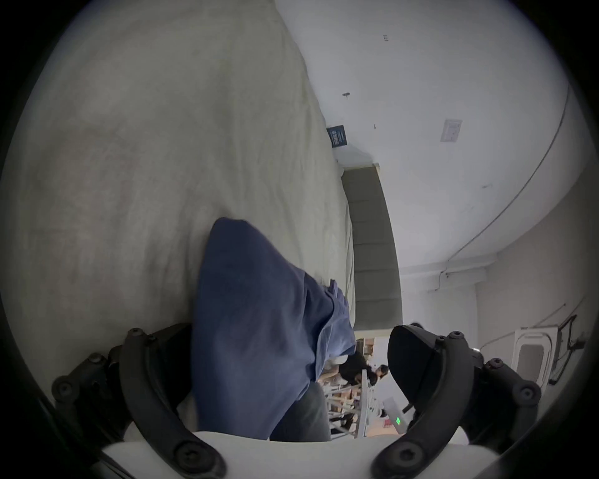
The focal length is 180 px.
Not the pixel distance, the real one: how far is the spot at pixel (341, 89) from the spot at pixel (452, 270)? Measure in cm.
556.7 centimetres

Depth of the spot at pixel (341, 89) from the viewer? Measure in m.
0.762 metres

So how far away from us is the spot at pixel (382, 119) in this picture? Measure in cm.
92.0 centimetres

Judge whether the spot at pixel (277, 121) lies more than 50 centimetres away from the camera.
No

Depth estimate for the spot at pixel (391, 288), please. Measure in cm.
85.4 centimetres

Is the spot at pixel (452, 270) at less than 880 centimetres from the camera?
Yes

